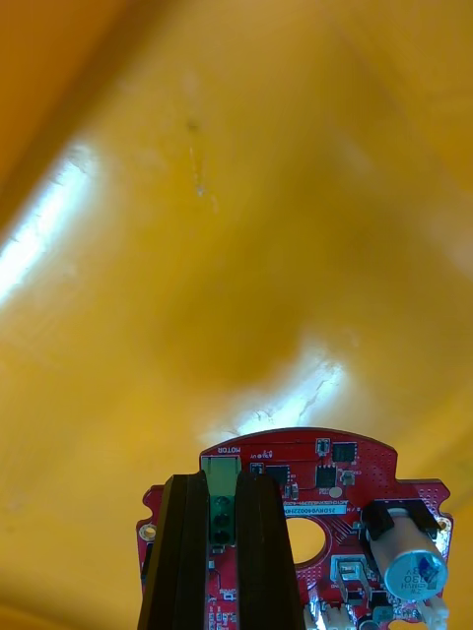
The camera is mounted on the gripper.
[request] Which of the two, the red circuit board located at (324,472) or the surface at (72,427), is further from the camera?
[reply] The surface at (72,427) is deeper.
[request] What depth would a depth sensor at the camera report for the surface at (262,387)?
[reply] Roughly 166 mm.
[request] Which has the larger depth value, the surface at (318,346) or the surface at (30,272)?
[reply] The surface at (318,346) lies farther out.
